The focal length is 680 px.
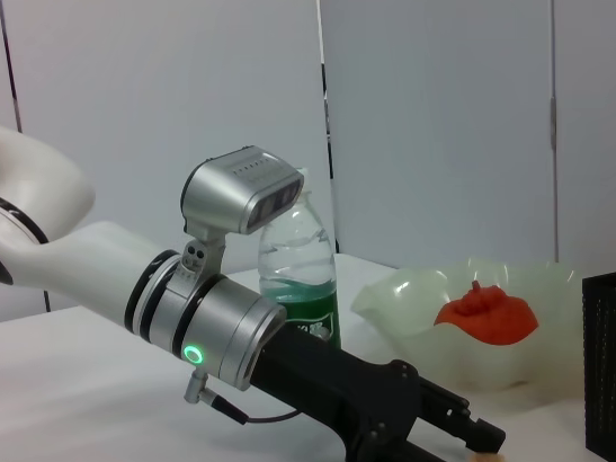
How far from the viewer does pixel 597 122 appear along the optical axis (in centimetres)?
59.4

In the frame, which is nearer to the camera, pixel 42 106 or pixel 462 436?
pixel 462 436

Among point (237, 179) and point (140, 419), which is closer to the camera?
point (237, 179)

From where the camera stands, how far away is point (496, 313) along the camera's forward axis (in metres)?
0.532

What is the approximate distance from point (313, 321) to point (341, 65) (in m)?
0.504

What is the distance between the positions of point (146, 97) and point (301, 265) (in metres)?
0.456

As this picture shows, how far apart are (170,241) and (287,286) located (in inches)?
17.40

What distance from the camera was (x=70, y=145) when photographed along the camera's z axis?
0.840 m

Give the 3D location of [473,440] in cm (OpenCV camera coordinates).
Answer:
(9.7, 12.3, 40.5)

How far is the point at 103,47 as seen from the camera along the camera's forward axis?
2.739ft

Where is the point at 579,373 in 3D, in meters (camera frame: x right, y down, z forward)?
(0.208, 0.109, 0.526)

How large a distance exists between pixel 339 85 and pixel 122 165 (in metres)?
0.309

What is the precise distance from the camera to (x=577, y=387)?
1.685 feet

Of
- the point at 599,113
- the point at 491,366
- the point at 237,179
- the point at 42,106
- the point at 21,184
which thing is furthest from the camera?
the point at 42,106

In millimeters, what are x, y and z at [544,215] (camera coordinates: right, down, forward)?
(231, -15, 665)

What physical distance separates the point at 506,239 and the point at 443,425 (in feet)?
1.149

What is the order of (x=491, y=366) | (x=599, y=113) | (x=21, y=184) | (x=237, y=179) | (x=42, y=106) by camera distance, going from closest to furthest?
(x=237, y=179) < (x=21, y=184) < (x=491, y=366) < (x=599, y=113) < (x=42, y=106)

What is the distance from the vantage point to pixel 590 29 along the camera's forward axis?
0.584m

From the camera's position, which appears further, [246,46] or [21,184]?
[246,46]

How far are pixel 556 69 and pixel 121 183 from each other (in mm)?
536

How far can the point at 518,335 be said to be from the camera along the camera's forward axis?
20.47 inches

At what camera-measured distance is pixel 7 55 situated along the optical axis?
2.607 feet

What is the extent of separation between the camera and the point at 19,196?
0.431 metres
